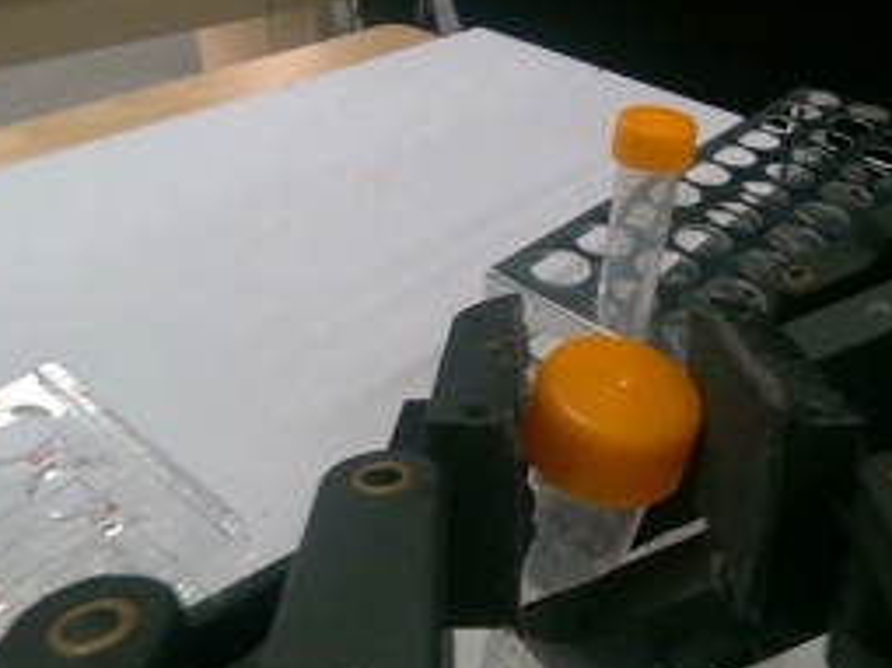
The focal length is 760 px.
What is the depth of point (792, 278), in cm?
14.0
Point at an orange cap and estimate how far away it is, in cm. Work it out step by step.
Location: (613, 414)
Edge pixels: (534, 396), (690, 448)
Size in pixels = sqrt((690 - 534)^2 + (448 - 396)^2) = 164 px
Physical size: about 2.0 cm
Distance from the camera = focal length * physical size / size in pixels = 760 * 2.0 / 164 = 9.3 cm
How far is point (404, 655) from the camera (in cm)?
5.1
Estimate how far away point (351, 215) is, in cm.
39.1
